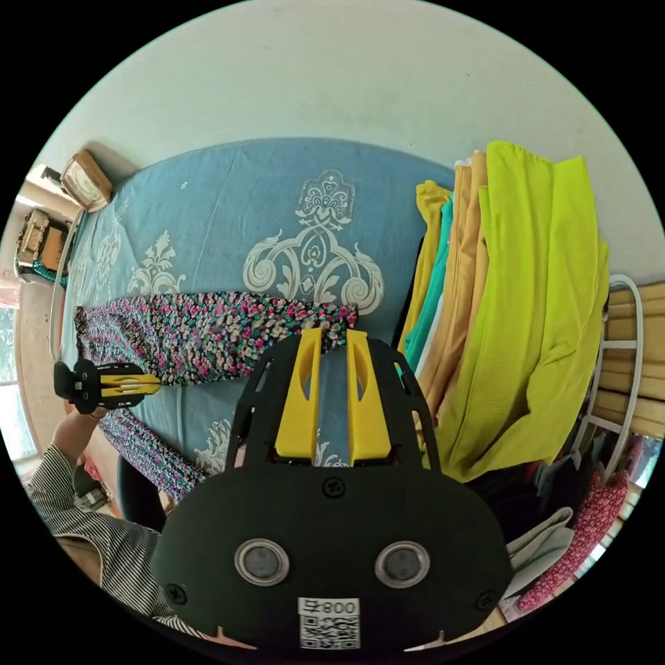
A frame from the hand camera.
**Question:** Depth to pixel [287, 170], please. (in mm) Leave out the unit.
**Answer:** 324

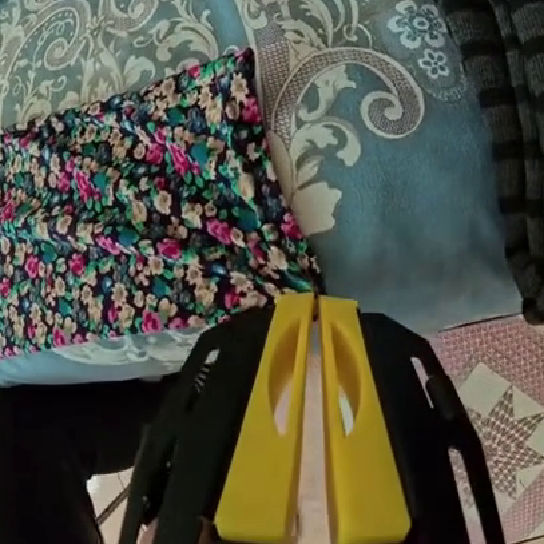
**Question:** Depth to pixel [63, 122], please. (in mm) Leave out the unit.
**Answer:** 277

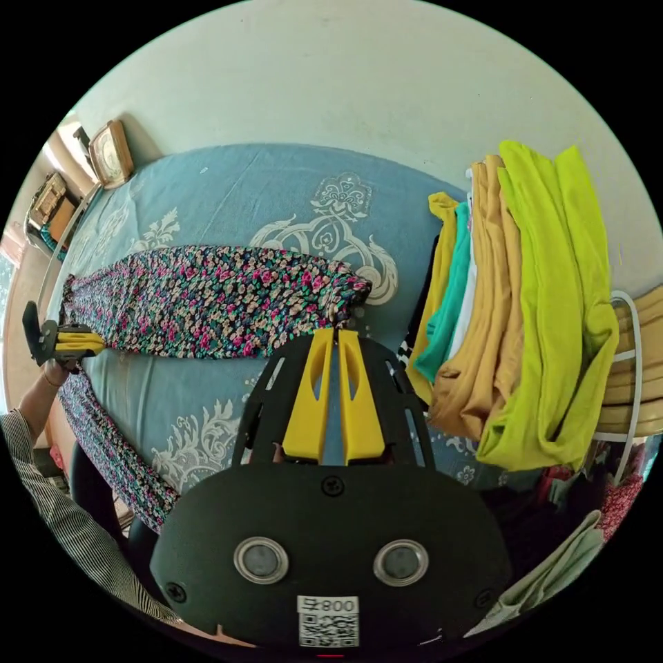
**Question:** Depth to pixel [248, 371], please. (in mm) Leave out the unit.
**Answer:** 271

